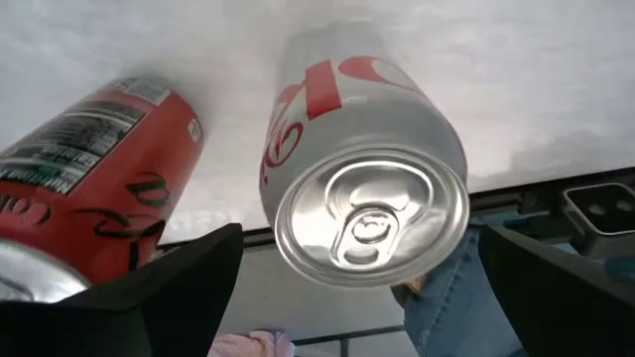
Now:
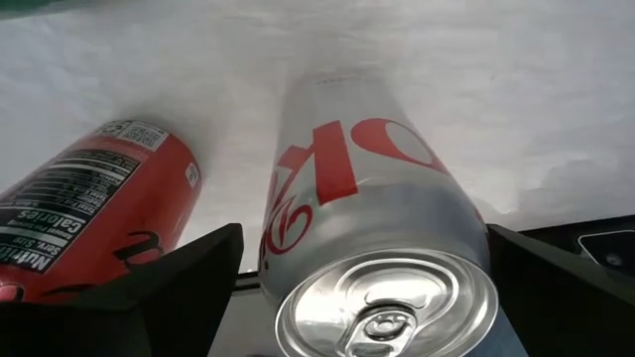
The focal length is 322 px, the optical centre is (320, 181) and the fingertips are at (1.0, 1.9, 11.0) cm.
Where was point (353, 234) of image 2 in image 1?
[338, 138]
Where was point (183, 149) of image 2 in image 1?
[184, 105]
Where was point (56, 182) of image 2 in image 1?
[71, 127]
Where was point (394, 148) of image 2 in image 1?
[378, 76]
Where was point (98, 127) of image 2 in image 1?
[106, 84]
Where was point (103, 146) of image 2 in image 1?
[112, 98]
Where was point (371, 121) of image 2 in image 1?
[358, 57]
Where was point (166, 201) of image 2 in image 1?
[170, 150]
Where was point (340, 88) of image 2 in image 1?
[332, 37]
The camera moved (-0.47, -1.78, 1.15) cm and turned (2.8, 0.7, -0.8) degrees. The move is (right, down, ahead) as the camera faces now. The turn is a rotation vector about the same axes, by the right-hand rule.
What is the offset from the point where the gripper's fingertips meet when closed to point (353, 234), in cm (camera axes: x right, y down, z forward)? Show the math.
Match in image 1: (338, 138)
Lens distortion: small
Without the rotation = (338, 138) rotated by (-2.8, -0.7, 0.8) degrees = (334, 154)
Shift in y = 154 - 234 = -80 px
Pixels from centre = 154 - 181 = -27 px
Depth = (focal length · move down - pixels from centre · move ahead) / shift = (322 · (-1.78) - (-27) · 1.15) / (-80) = (-573.16 - (-31.05)) / (-80) = -542.11 / (-80) = 6.8 cm
Right of the camera = (x - centre x) · depth / focal length = (353 - 320) · 6.8 / 322 = 0.7 cm
Down from the camera = (y - centre y) · depth / focal length = (234 - 181) · 6.8 / 322 = 1.1 cm
Offset = (right, down, depth) - fingertips = (0.7, 1.1, 6.8) - (1.0, 1.9, 11.0) = (-0.3, -0.8, -4.2) cm
Between the fingers? no
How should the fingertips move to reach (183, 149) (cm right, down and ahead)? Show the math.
Match in image 1: (184, 105)
Lens distortion: small
Without the rotation = (184, 105) rotated by (-2.8, -0.7, 0.8) degrees = (182, 119)
Shift in y = 119 - 149 = -30 px
Pixels from centre = 119 - 181 = -62 px
Depth = (focal length · move down - pixels from centre · move ahead) / shift = (322 · (-1.78) - (-62) · 1.15) / (-30) = (-573.16 - (-71.3)) / (-30) = -501.86 / (-30) = 16.7 cm
Right of the camera = (x - centre x) · depth / focal length = (183 - 320) · 16.7 / 322 = -7.1 cm
Down from the camera = (y - centre y) · depth / focal length = (149 - 181) · 16.7 / 322 = -1.7 cm
Offset = (right, down, depth) - fingertips = (-7.1, -1.7, 16.7) - (1.0, 1.9, 11.0) = (-8.1, -3.6, 5.7) cm
Between the fingers? no
